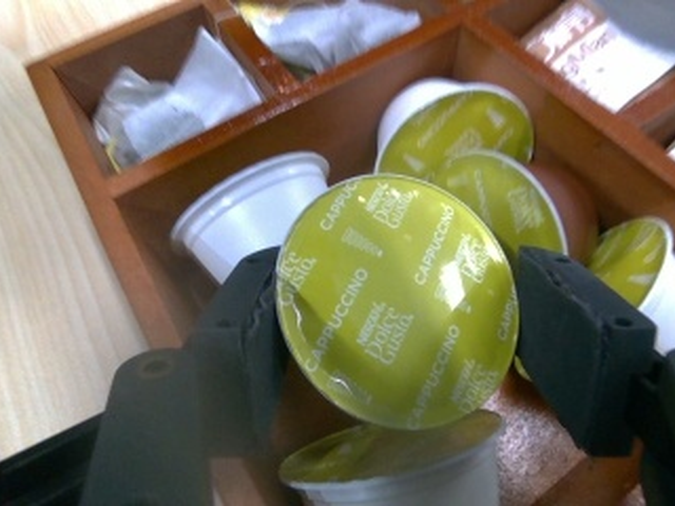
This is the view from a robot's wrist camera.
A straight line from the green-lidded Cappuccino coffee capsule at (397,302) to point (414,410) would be 0.8 inches long.
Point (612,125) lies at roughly 4.7 inches from the camera.
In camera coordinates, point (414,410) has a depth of 3.2 inches.
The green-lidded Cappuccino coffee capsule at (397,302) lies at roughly 3.3 inches from the camera.
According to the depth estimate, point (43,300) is 6.7 inches from the camera.
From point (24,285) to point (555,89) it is 7.6 inches.
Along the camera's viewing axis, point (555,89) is 5.0 inches out.
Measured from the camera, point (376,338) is 3.2 inches away.
